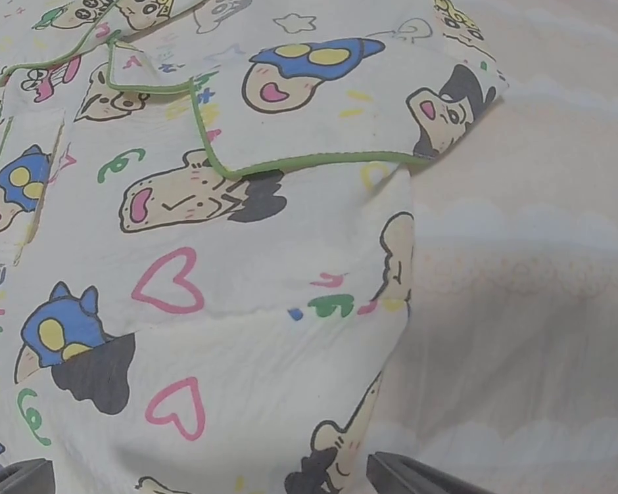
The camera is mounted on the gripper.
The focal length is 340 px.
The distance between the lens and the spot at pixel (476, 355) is 11.2cm.
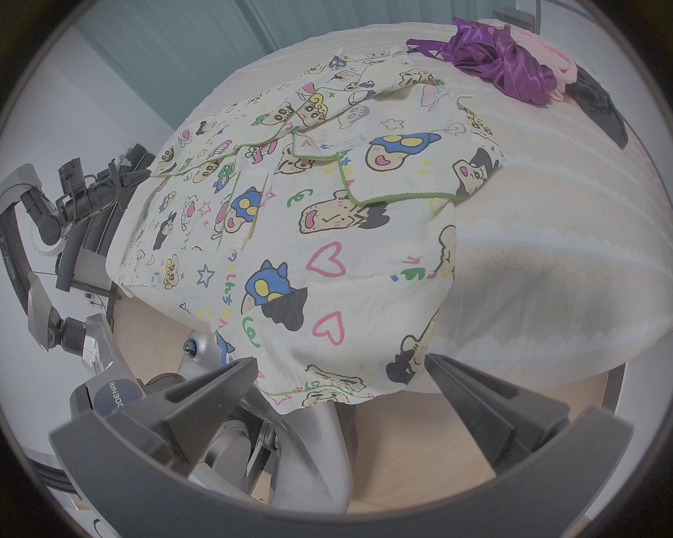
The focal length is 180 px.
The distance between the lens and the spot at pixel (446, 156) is 10.3cm.
